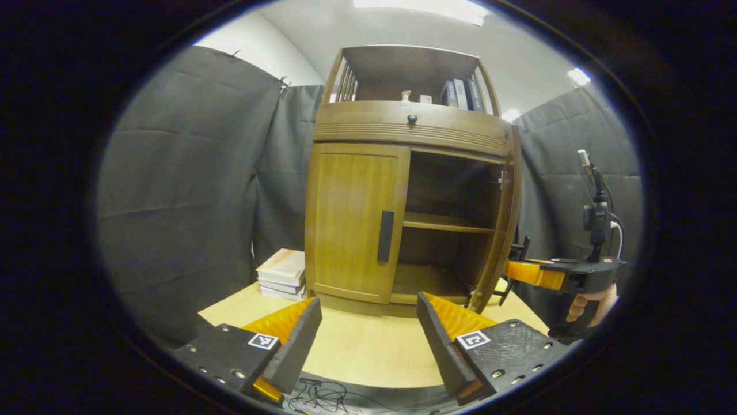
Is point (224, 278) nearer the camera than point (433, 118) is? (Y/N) N.
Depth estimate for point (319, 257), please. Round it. ~0.55 m.
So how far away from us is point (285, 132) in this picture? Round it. ~1.02 m.
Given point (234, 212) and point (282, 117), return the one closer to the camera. Point (234, 212).
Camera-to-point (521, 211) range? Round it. ~0.48 m.
